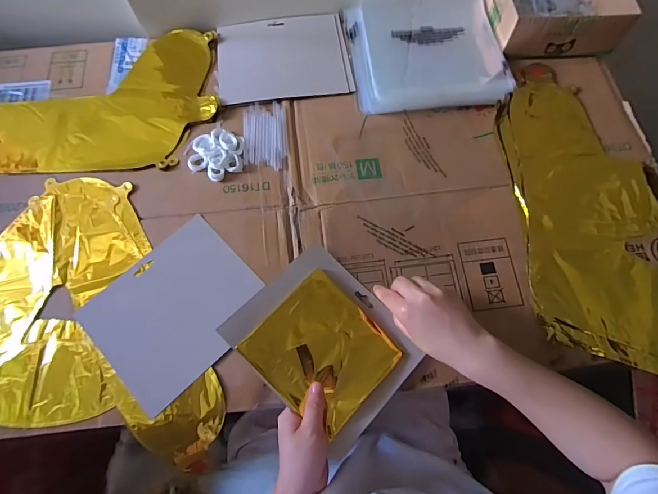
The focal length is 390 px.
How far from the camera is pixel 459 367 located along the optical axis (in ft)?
1.314

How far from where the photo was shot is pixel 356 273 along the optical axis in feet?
1.643

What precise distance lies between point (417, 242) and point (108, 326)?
1.311 ft

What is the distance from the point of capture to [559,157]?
1.813 feet

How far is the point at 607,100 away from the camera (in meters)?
0.594

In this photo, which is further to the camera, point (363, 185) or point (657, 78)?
point (657, 78)

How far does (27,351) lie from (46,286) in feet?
0.262

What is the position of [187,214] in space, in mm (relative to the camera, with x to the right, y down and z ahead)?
(-191, -44, 527)

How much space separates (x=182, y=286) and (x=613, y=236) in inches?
22.55

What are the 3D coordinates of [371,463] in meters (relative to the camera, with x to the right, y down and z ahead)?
(0.055, 0.280, 0.505)

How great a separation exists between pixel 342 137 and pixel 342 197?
0.322ft

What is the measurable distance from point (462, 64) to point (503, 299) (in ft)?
1.197

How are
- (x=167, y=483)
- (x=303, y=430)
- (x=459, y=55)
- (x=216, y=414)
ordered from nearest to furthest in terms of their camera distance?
1. (x=303, y=430)
2. (x=216, y=414)
3. (x=459, y=55)
4. (x=167, y=483)

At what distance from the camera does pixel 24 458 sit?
2.792ft

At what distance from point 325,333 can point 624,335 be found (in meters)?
0.372

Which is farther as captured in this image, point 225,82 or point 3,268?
point 225,82

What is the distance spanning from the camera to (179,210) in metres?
0.528

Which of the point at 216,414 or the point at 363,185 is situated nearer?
the point at 216,414

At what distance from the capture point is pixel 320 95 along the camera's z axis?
0.594 meters

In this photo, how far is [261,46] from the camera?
63.0 cm

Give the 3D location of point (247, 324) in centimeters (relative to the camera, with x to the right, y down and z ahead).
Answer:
(-9.4, 8.9, 44.6)

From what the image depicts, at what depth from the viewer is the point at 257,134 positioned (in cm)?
56.0

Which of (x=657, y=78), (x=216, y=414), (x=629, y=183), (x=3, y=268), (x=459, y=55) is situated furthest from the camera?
(x=657, y=78)
